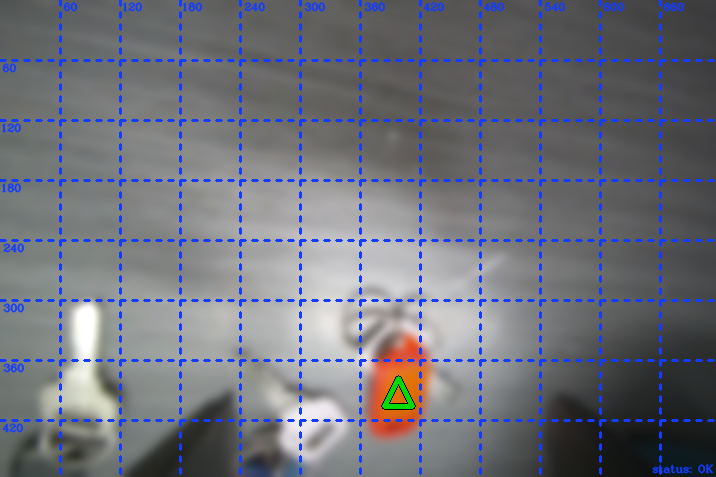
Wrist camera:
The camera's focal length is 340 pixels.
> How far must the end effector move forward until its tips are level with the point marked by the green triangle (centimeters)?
3 centimeters
